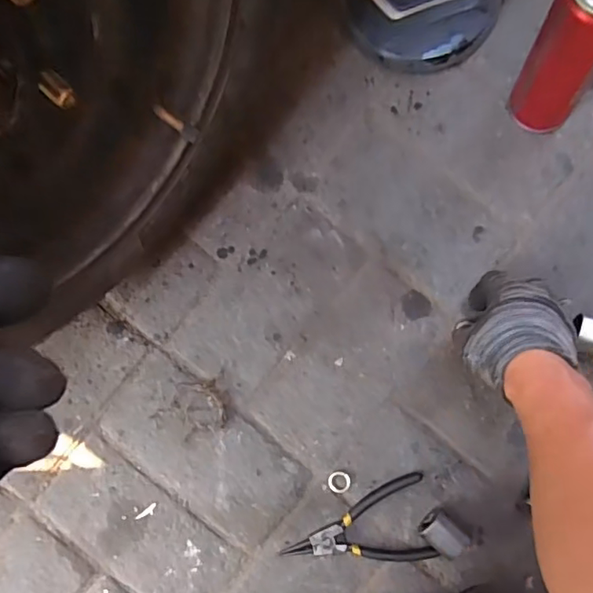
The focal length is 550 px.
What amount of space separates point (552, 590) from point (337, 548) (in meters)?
0.220

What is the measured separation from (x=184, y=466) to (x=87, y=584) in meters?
0.147

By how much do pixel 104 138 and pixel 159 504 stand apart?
31.4 centimetres

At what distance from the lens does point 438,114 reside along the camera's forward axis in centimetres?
58.7

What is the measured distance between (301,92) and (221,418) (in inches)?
12.85

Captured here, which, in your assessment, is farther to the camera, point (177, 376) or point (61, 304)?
point (177, 376)

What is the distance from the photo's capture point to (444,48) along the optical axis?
1.928ft

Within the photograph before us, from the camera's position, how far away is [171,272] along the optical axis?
0.558 meters

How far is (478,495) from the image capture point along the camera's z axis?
49.0 centimetres

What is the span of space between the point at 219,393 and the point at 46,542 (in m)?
0.219

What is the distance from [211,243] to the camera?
0.564 meters

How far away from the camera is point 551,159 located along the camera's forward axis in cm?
56.8

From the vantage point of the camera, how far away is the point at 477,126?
581 millimetres

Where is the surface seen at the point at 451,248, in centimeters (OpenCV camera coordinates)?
(14.9, -4.0, 54.5)

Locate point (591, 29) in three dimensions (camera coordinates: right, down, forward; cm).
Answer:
(22.1, -19.1, 45.9)

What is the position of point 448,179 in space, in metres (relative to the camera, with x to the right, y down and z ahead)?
(0.149, -0.106, 0.569)

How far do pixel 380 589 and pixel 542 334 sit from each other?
0.275 m

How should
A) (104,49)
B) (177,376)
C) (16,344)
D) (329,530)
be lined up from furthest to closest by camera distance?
1. (177,376)
2. (329,530)
3. (16,344)
4. (104,49)

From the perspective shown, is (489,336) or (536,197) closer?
(489,336)

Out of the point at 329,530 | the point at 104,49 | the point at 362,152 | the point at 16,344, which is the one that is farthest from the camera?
the point at 362,152

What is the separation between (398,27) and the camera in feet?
1.928

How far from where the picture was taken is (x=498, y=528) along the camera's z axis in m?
0.482
